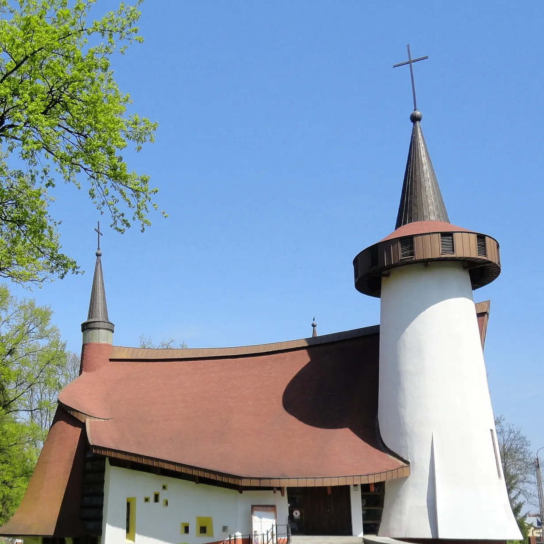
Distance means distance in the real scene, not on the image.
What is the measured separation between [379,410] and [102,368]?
12364 millimetres

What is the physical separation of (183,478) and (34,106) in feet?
44.8

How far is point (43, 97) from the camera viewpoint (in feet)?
40.2

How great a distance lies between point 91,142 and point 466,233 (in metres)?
13.0

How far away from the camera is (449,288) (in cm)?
2206

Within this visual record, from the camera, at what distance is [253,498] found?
20946mm

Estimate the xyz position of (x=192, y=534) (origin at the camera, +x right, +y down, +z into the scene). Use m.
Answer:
(-2.47, 8.21, 20.98)

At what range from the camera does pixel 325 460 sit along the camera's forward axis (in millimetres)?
20683

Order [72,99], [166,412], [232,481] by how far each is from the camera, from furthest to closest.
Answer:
[166,412] → [232,481] → [72,99]

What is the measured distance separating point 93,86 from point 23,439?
22484 mm

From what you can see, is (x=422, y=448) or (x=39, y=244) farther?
(x=422, y=448)

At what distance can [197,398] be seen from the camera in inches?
1010

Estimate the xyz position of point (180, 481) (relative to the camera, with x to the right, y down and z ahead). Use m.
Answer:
(-2.94, 6.73, 21.56)

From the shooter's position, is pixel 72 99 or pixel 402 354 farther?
pixel 402 354

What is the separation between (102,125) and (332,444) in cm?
1308

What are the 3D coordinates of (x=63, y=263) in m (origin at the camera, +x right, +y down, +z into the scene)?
(-4.34, -0.18, 14.03)

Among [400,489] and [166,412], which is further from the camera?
[166,412]

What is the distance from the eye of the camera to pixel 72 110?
1273 centimetres

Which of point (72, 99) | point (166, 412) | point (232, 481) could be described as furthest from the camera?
point (166, 412)

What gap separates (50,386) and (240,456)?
13.5 m

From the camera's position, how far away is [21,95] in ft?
39.2

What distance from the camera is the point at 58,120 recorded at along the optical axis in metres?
12.8

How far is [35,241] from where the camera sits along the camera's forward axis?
13.6 m
